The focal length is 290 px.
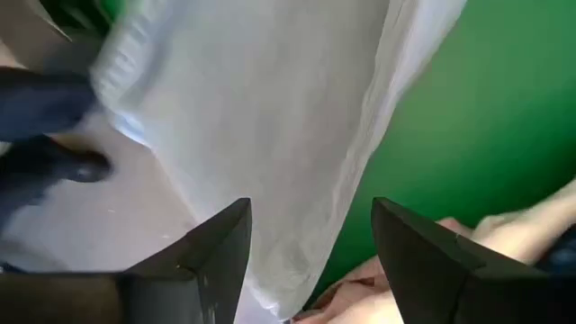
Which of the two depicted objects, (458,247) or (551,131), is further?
(551,131)

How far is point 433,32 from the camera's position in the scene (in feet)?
0.508

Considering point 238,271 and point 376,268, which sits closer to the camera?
point 238,271

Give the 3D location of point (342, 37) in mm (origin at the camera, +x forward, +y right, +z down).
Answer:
(159, 31, -68)

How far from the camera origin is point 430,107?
0.173m

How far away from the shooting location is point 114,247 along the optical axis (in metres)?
0.206

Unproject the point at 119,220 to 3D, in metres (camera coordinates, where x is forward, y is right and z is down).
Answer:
(0.200, -0.116, 0.042)

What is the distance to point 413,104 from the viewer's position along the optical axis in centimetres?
17.3

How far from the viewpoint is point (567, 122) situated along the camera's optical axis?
0.169 meters

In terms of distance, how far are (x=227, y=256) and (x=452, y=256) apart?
5.2 centimetres

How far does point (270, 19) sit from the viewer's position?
0.159m

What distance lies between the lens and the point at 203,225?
76 millimetres

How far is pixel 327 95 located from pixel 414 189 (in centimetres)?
8.2

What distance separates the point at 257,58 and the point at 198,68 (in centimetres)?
3.6

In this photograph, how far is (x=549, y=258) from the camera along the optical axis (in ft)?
0.417

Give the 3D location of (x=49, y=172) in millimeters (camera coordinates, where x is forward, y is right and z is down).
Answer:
(172, -143, 7)

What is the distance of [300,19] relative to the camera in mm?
158

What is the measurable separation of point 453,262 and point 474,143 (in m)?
0.142

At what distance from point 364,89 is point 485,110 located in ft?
0.248

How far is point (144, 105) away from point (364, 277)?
17.4cm

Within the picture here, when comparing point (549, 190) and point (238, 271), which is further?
point (549, 190)
